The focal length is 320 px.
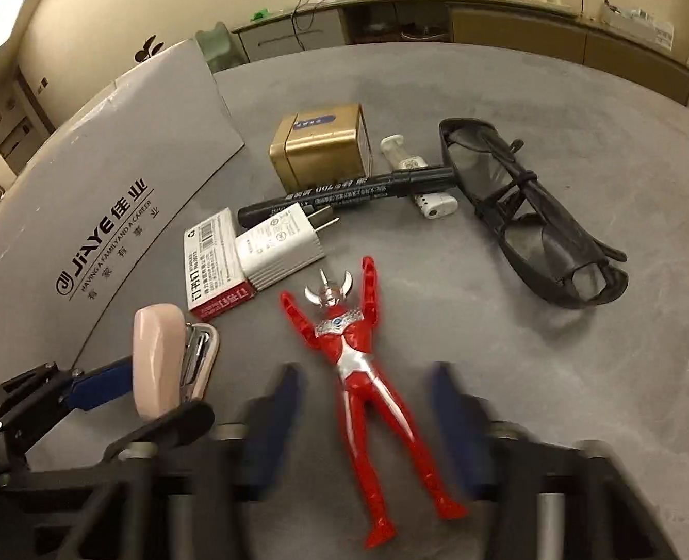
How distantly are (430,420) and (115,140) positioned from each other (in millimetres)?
254

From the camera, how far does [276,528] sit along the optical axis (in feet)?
0.326

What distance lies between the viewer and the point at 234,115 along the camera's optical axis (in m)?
0.329

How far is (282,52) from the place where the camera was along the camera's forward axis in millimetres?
1343

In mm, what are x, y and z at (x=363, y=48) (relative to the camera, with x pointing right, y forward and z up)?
(22, 391, 356)

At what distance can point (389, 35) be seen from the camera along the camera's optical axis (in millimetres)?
1171

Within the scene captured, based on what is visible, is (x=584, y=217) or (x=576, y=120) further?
(x=576, y=120)

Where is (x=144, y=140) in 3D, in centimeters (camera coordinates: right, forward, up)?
(-15.0, 18.4, 10.4)

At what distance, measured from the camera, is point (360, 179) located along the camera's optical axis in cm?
17.0

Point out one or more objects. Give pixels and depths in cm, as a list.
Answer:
- white cardboard box (108,218): 18.1 cm
- grey worktop (624,378): 9.5 cm

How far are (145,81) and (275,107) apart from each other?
16.7 cm

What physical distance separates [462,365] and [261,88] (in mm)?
422

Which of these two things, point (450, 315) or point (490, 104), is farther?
point (490, 104)

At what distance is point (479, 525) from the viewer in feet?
0.274

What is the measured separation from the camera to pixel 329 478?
10.8cm

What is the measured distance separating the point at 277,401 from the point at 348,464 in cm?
4.3

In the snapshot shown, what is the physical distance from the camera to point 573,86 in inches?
9.35

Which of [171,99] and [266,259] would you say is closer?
[266,259]
